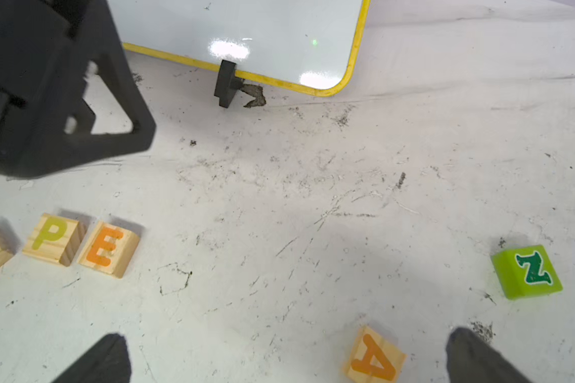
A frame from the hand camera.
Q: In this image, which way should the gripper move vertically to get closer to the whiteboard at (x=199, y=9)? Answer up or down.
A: up
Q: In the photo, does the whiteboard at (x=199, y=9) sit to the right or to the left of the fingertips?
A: left
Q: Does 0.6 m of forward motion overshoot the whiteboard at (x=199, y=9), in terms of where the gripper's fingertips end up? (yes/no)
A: yes
